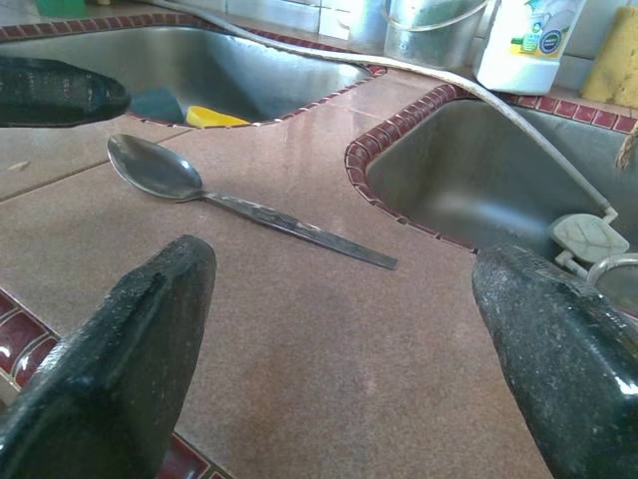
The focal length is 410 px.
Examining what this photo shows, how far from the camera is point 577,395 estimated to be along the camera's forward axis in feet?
0.212

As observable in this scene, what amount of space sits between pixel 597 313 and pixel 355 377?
8.6cm

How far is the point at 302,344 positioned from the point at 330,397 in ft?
0.074

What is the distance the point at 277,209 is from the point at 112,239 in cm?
8.1

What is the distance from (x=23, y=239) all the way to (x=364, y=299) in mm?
155

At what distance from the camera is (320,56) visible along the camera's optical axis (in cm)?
53.9

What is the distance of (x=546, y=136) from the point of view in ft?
1.448

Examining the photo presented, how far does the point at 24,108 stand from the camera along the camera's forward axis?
0.137 metres

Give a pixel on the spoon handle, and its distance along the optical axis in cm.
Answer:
(304, 233), 20.0 cm

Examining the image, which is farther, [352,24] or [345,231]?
[352,24]

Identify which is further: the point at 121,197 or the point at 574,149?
the point at 574,149

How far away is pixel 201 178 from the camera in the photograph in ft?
0.779

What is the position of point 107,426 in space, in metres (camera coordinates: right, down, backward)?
(-0.030, 0.028, -0.056)

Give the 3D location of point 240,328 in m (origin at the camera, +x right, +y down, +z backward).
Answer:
(-0.029, 0.036, -0.150)

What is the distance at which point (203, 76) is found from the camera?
657mm

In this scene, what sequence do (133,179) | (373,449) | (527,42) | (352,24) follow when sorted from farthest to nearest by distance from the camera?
(352,24) > (527,42) > (133,179) > (373,449)

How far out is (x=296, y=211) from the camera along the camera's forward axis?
216 millimetres

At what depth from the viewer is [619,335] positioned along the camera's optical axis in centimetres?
6.2
